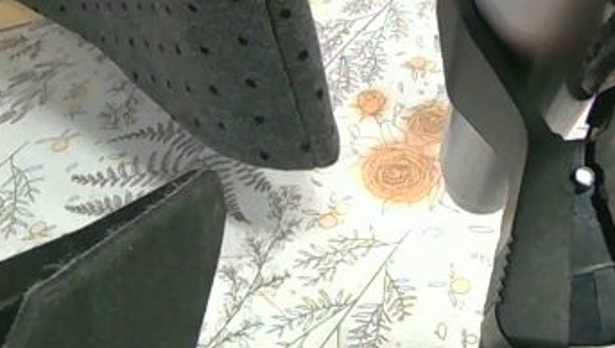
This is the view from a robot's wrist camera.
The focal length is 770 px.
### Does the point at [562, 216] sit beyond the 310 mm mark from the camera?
no

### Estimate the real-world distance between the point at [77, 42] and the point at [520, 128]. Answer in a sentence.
The segment joining the point at [77, 42] and the point at [520, 128] has a length of 429 mm.

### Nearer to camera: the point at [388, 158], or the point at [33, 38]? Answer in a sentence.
Between the point at [33, 38] and the point at [388, 158], the nearer to the camera turns out to be the point at [388, 158].

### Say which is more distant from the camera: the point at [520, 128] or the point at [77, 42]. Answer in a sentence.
Of the point at [520, 128] and the point at [77, 42], the one farther from the camera is the point at [77, 42].

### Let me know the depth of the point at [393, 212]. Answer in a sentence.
The z-distance from the camera to the point at [393, 212] is 407 mm.

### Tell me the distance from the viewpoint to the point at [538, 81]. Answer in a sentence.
The point at [538, 81] appears at a camera distance of 133 mm.

